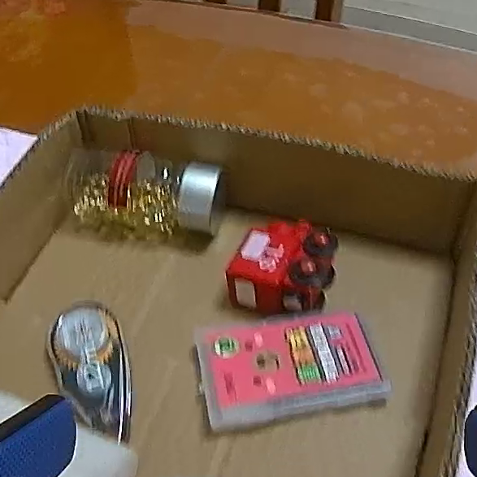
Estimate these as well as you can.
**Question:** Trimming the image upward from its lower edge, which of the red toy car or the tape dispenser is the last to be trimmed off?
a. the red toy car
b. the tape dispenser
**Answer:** a.

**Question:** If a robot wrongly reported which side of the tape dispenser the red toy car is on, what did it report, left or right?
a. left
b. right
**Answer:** a.

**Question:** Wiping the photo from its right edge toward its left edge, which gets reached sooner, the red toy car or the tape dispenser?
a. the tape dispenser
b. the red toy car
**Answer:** b.

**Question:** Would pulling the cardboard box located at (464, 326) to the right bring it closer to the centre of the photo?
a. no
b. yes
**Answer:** a.

